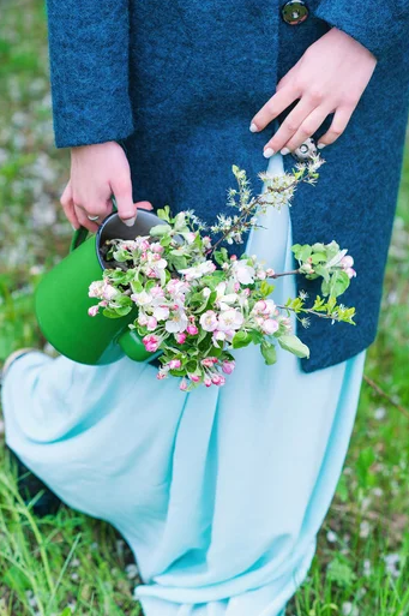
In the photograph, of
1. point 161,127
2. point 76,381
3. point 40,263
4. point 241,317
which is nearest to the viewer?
point 241,317

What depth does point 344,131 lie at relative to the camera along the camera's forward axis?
123 cm

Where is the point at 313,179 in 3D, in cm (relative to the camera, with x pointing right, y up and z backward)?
(17, 19, -115)

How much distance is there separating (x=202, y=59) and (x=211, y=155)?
0.49 feet

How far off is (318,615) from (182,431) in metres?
0.52

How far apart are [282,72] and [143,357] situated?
499 mm

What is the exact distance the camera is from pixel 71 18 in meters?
1.10

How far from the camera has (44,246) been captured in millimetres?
2732

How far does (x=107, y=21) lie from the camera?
1.10m

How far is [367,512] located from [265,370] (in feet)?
2.46

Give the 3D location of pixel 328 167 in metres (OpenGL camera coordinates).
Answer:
(0.20, 0.23, -1.23)

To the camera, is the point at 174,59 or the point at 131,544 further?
the point at 131,544

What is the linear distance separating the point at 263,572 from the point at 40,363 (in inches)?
28.7

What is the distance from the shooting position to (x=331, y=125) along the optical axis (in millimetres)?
1166

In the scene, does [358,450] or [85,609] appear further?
[358,450]

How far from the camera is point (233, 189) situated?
1224mm

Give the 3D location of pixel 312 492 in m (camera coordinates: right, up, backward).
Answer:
(0.23, -0.40, -1.64)

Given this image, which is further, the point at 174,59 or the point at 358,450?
the point at 358,450

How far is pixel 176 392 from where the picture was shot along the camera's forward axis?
1.42 m

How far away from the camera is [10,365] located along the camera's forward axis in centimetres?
186

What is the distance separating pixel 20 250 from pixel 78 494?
1260 millimetres

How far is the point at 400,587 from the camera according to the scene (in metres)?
1.63

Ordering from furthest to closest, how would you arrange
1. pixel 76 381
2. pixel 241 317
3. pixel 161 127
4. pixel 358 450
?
pixel 358 450, pixel 76 381, pixel 161 127, pixel 241 317
